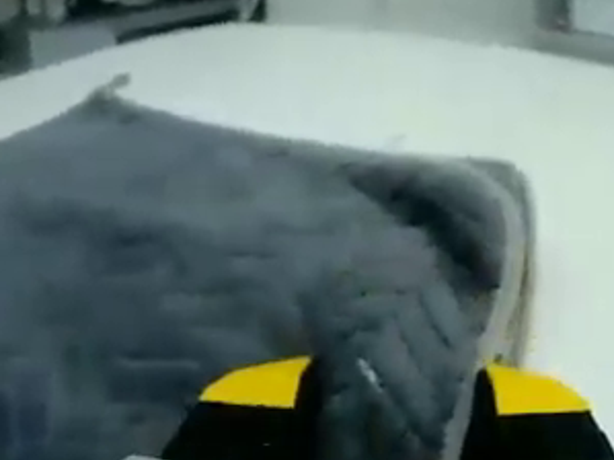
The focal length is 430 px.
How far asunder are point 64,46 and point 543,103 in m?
2.467

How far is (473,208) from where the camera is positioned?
0.156 meters

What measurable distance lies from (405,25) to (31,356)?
2.663m

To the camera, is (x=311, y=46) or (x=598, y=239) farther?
(x=311, y=46)

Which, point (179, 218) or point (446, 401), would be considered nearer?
point (446, 401)

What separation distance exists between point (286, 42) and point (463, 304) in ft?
2.288

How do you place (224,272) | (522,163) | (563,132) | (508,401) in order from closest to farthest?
(508,401)
(224,272)
(522,163)
(563,132)

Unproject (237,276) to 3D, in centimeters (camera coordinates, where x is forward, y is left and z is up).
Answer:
(15.4, 2.5, -1.7)

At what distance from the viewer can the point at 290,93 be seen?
0.420 metres

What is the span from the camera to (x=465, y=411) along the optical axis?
0.322ft

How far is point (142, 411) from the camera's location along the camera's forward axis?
4.56 inches

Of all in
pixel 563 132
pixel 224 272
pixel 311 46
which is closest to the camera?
pixel 224 272

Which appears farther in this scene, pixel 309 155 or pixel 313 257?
pixel 309 155

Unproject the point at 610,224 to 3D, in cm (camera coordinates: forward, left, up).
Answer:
(19.7, -16.4, -0.2)

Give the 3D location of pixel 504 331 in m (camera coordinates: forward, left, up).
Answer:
(0.122, -0.059, -0.033)

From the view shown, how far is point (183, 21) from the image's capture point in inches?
88.87

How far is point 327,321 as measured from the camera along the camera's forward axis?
13.3 centimetres

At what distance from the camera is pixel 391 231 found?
0.167 meters

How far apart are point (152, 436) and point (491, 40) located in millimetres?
2585

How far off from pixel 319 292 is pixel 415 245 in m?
0.042

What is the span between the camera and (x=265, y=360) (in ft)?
0.414

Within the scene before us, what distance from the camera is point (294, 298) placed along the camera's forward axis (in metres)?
0.143
